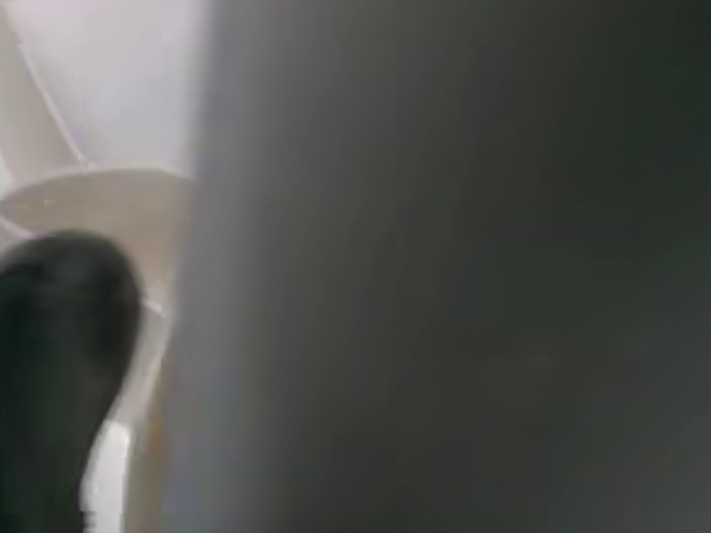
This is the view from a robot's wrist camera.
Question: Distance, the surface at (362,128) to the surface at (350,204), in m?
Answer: 0.006 meters.

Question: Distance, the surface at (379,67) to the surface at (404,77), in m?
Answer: 0.005 meters.

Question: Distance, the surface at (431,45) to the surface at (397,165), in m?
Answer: 0.009 meters.

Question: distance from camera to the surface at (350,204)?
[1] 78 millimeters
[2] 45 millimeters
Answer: 1

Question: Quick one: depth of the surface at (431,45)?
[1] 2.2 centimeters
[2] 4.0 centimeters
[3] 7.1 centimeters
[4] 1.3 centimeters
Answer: 3

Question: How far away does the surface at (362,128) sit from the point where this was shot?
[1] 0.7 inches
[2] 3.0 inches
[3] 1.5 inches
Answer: 2

